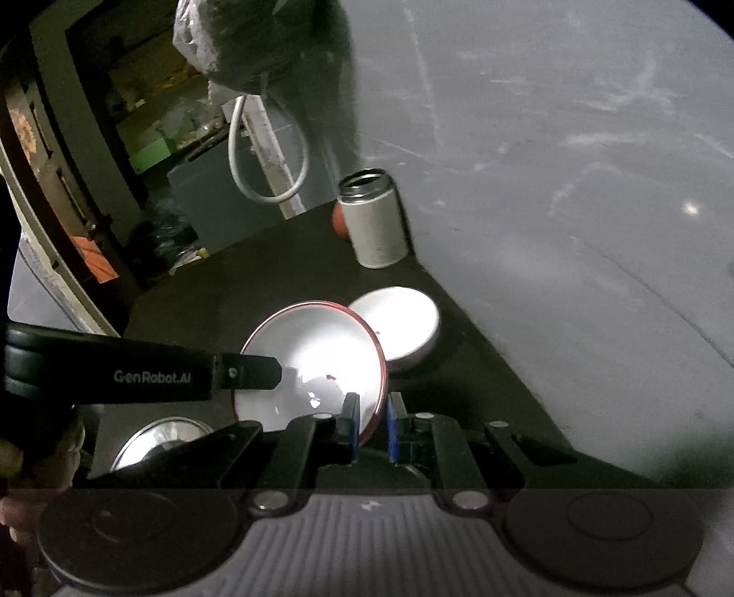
depth to the shiny metal bowl at (161, 436): 24.4 centimeters
depth to the dark worktop at (257, 285): 44.3 centimeters
depth to the spot at (597, 283): 12.2 centimeters
depth to the spot at (282, 267): 45.7 centimeters
depth to the spot at (484, 371): 25.6 centimeters
depth to the spot at (205, 98): 143.5 centimeters
